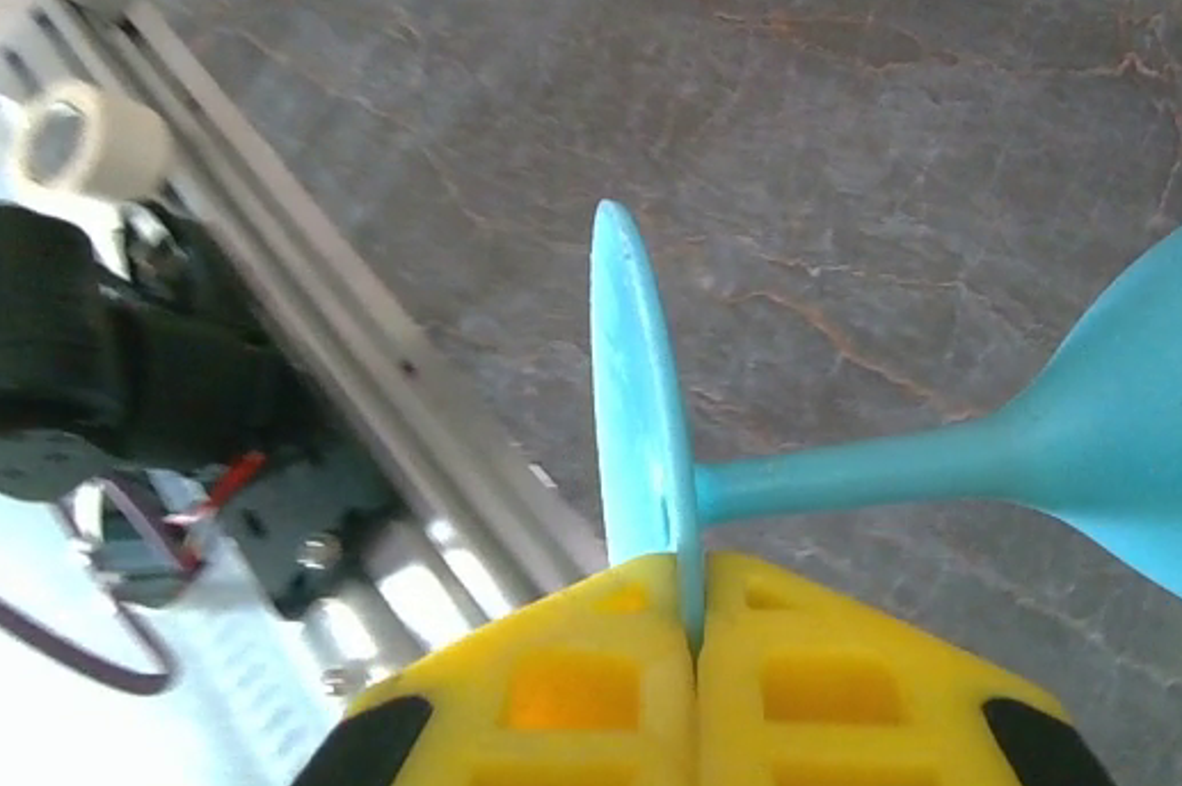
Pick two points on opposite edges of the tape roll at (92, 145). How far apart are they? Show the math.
Real span ≈ 5.4 cm
Opposite edges: (86, 196), (98, 89)
Apparent span = √((98 − 86)² + (196 − 89)²) = 108 px
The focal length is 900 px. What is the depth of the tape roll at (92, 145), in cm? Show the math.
Distance = focal length × real span ÷ apparent span = 900 × 5.4 ÷ 108 = 45.0 cm
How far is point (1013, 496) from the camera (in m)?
0.109
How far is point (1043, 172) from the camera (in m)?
0.288
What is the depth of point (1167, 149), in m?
0.276
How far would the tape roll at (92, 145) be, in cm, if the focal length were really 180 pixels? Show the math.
Distance = focal length × real span ÷ apparent span = 180 × 5.4 ÷ 108 = 9.0 cm
